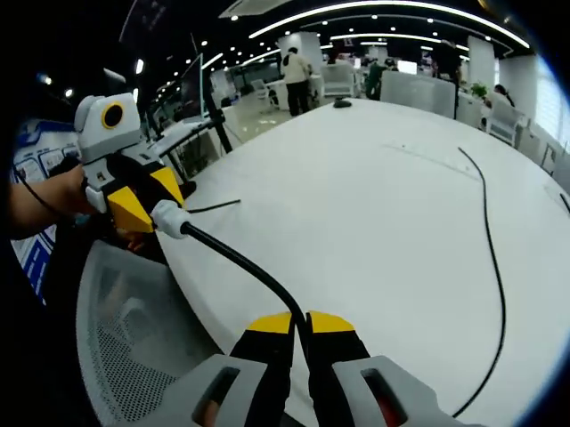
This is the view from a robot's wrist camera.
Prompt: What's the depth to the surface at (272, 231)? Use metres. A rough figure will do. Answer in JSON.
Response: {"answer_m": 0.31}

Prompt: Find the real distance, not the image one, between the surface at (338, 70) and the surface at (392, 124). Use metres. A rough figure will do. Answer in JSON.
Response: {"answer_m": 2.46}

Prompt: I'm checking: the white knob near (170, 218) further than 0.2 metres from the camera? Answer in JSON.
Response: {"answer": false}

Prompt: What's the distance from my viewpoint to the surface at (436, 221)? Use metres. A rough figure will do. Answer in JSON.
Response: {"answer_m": 0.25}

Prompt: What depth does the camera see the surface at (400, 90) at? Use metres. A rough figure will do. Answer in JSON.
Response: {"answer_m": 0.76}

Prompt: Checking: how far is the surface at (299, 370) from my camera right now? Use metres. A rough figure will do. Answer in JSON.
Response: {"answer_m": 0.16}

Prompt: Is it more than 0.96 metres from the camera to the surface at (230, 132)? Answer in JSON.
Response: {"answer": true}

